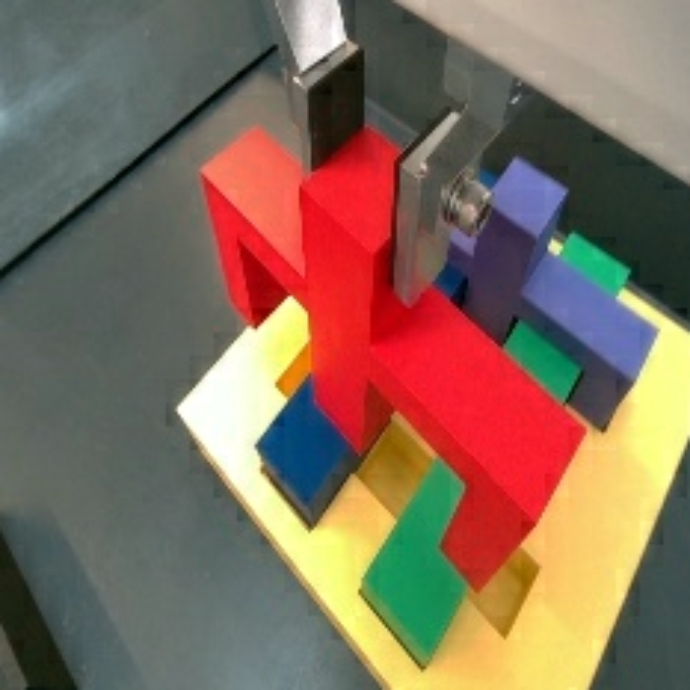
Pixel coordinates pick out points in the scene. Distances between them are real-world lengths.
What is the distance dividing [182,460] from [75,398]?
0.10m

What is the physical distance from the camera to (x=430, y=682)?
0.21m

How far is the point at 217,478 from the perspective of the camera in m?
0.31

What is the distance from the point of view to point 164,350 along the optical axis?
35.5 centimetres

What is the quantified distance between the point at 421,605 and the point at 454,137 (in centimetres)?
14.9

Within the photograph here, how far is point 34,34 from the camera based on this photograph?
399mm

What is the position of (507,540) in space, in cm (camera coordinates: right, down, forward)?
(5.2, 4.7, 14.7)

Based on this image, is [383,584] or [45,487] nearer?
[383,584]

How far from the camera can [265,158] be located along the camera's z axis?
193 millimetres

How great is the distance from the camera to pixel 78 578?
290mm

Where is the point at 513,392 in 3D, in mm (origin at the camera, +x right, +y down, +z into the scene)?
(54, 11, 147)

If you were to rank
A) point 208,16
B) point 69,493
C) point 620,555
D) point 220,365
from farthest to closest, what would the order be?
point 208,16, point 69,493, point 220,365, point 620,555

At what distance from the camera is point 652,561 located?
275 mm

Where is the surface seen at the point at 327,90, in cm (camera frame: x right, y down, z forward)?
(-0.5, -5.5, 13.0)

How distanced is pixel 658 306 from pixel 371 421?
0.28 meters

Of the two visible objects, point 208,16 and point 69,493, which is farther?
point 208,16

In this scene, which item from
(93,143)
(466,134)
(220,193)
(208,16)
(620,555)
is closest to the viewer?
(466,134)

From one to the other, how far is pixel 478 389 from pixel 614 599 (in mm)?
138

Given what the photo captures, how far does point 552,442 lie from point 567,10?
0.332 ft

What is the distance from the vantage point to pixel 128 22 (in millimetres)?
432

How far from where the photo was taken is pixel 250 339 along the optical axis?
0.951 feet

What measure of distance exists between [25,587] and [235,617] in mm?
132

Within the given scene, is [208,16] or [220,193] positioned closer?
[220,193]
